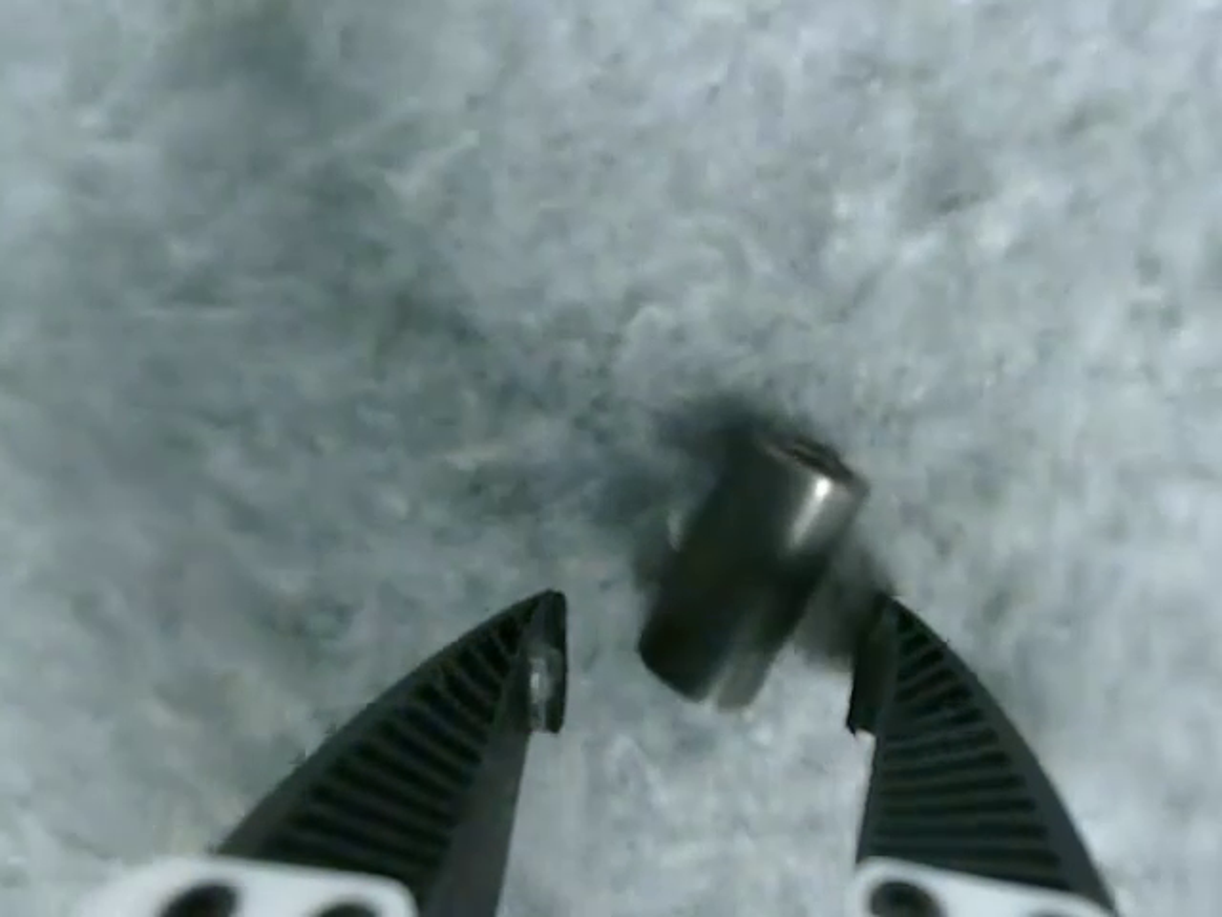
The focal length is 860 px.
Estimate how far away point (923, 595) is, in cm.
11.8
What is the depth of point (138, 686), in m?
0.14
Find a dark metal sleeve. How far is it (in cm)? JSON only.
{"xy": [745, 566], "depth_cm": 11.0}
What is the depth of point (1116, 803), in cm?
11.8
